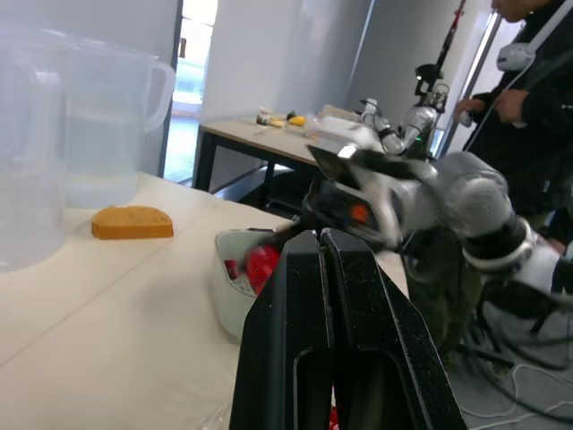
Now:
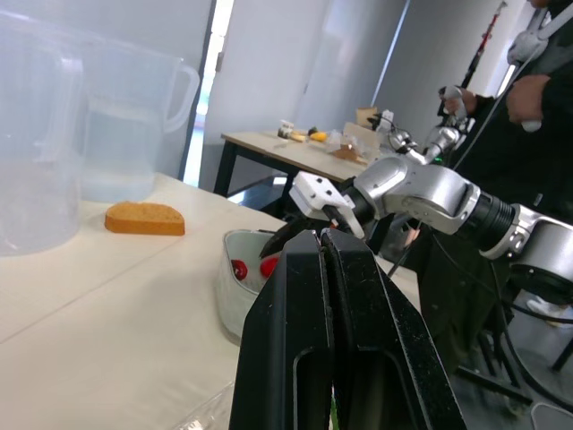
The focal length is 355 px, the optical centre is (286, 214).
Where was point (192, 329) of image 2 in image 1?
[191, 332]
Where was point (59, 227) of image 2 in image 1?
[46, 240]
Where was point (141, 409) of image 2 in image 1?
[151, 418]
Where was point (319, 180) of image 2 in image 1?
moved
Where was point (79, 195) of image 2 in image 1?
[63, 205]
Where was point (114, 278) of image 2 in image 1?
[108, 287]
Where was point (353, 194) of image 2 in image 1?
moved
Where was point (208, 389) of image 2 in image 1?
[213, 391]
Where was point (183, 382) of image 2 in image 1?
[188, 386]
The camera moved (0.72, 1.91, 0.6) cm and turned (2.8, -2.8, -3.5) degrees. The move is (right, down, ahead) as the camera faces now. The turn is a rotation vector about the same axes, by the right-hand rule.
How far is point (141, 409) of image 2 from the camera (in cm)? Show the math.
In image 1: (151, 418)
Lens distortion: small
Without the rotation = (151, 418) rotated by (-2.8, 2.8, 3.5) degrees = (154, 429)
Shift in y = 429 - 409 = 20 px
Pixels from centre = 429 - 214 = 215 px
Depth = (focal length * move down - pixels from centre * move ahead) / shift = (355 * 1.91 - 215 * 0.6) / 20 = (678.05 - 129) / 20 = 549.05 / 20 = 27.5 cm
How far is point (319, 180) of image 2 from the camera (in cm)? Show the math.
In image 1: it moved, so can't triangulate
Depth ≈ 36.2 cm
